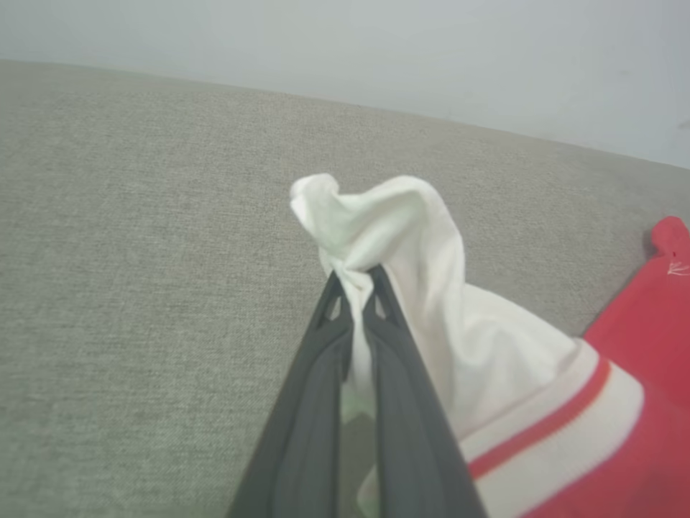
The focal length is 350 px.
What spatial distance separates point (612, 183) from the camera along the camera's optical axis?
338 millimetres

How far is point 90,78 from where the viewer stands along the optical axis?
0.309 metres

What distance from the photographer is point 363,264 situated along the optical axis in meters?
0.088

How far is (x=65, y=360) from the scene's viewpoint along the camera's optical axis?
0.460ft

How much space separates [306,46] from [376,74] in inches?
4.14

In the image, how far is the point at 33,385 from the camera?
0.435ft

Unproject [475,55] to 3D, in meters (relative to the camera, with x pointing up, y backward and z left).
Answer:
(0.297, -0.483, -0.189)

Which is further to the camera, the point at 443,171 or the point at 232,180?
the point at 443,171

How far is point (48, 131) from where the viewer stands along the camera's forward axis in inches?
9.23

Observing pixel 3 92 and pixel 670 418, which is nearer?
pixel 670 418

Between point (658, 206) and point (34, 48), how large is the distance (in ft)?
2.479

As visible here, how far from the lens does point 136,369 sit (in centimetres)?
14.2

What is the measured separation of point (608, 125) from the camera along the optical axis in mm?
578

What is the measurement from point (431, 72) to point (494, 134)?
18.5cm

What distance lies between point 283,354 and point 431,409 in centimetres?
10.2

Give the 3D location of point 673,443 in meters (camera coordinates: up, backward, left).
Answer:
(-0.087, -0.148, -0.154)

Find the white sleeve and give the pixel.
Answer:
[402, 237]

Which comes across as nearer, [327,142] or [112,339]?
[112,339]
